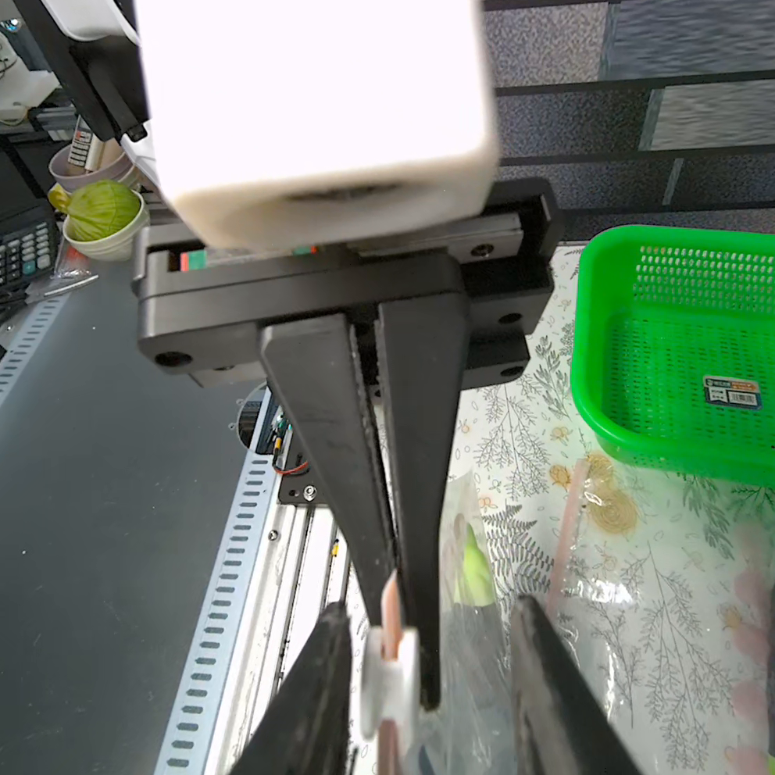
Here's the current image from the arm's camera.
Input: What's the z-distance of the small white hard-plastic slider seen at (387, 674) from the camera? Report lengths in inches. Leave out the unit.
Output: 4
